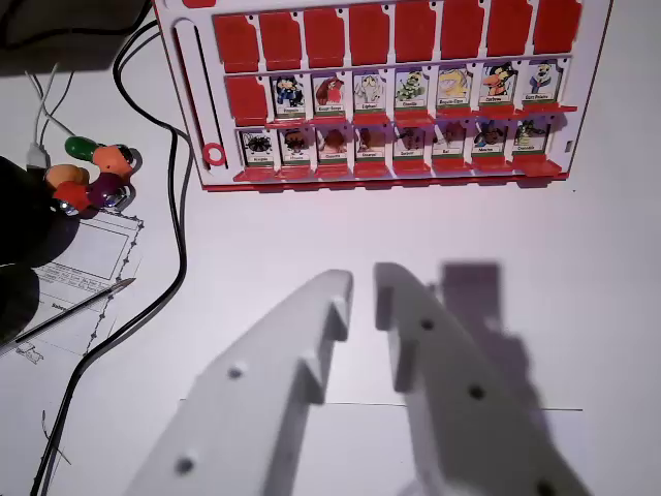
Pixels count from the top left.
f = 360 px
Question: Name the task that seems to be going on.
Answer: Playing a picture-card guessing game

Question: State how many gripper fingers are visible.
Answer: There are two gripper fingers visible.

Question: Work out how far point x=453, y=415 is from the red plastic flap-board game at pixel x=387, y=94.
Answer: 257 mm

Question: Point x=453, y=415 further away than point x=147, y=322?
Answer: no

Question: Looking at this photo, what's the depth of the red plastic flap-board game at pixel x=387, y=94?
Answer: 273 mm

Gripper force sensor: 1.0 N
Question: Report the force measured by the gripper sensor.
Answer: The gripper force sensor reads 1.0 N.

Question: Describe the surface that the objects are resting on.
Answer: A plain white tabletop

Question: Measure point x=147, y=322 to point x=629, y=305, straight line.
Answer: 378 mm

